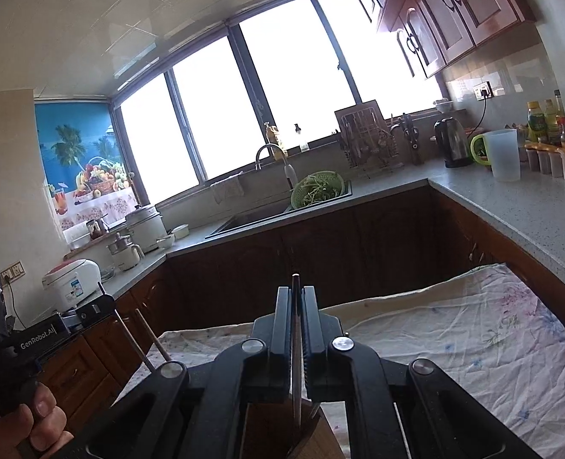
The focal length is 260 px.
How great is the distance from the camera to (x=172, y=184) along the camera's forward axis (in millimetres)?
2137

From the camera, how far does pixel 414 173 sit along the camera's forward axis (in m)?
1.12

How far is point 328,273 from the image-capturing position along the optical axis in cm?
123.3

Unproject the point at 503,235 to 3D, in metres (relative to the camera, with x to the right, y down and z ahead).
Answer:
(0.497, 0.015, 0.436)

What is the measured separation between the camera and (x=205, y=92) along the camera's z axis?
183.2 cm

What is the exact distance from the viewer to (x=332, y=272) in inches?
48.27

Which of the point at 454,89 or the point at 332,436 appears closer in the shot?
the point at 332,436

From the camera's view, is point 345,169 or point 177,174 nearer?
point 345,169

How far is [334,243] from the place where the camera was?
1.18 meters

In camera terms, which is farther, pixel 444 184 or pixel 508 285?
pixel 444 184

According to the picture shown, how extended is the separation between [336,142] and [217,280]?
1.09 meters

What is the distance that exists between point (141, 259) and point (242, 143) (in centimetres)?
110.9

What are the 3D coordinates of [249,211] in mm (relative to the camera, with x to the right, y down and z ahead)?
(-223, -119, 1750)

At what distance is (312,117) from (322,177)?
572 mm

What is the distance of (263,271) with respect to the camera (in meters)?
1.31

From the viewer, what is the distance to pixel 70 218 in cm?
141.6

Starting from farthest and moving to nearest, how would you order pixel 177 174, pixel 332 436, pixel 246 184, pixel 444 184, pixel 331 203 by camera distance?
pixel 177 174 → pixel 246 184 → pixel 331 203 → pixel 444 184 → pixel 332 436

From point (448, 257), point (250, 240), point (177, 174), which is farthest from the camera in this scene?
point (177, 174)

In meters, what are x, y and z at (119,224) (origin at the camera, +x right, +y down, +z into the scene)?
(-1.341, -0.034, 1.861)

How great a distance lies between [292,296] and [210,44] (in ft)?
7.33

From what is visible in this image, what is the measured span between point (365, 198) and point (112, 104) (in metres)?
2.45

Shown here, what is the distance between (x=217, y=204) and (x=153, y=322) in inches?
38.10

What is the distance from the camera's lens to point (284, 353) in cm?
7.8
